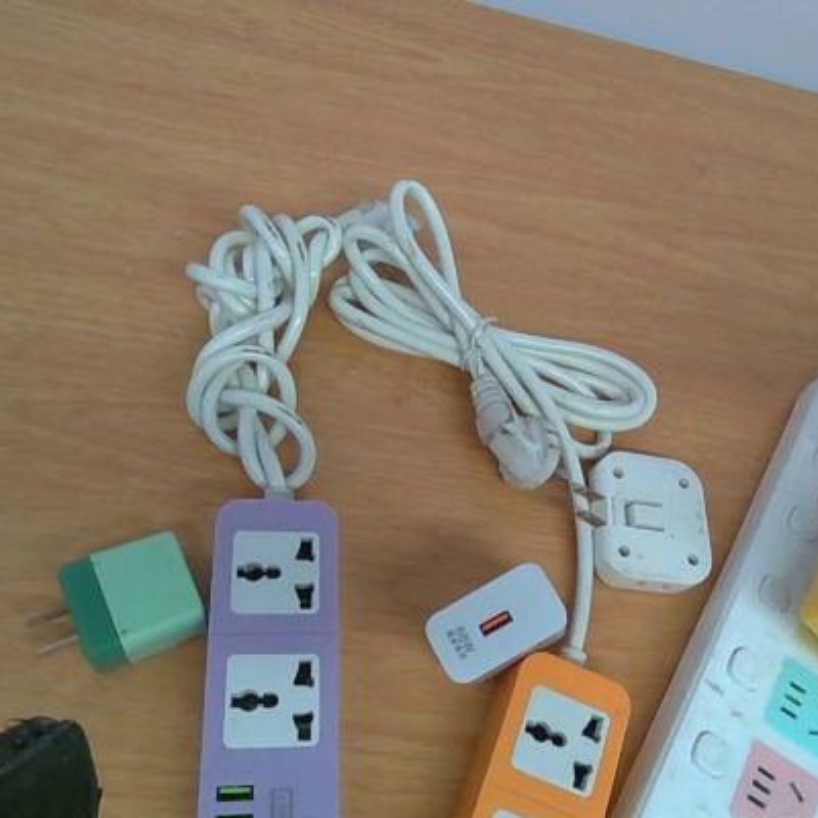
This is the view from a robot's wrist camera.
<question>Would lining up on the white square adapter at x=510, y=618 mean heading right? (yes/no)</question>
<answer>yes</answer>
<question>How far ahead along the tool axis is the white square adapter at x=510, y=618 from the TCP? Reply in plain English.</question>
<answer>17.7 centimeters in the pointing direction.</answer>
<question>How far is the green charger at x=131, y=598 from the end effector fingertips? Reply in plain English.</question>
<answer>Approximately 23.9 centimeters.</answer>
